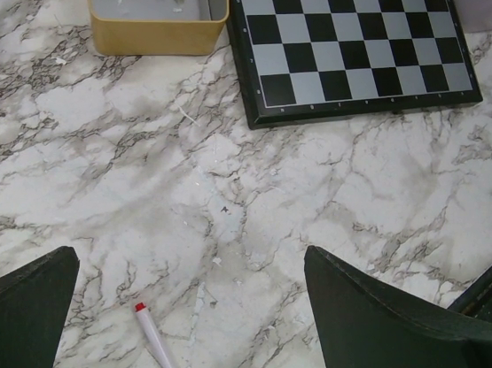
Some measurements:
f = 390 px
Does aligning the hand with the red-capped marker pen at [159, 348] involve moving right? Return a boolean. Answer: false
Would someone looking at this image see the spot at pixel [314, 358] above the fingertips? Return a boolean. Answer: false
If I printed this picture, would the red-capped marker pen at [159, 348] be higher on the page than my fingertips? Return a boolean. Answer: false
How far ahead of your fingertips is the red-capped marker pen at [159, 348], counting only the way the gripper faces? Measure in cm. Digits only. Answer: 3
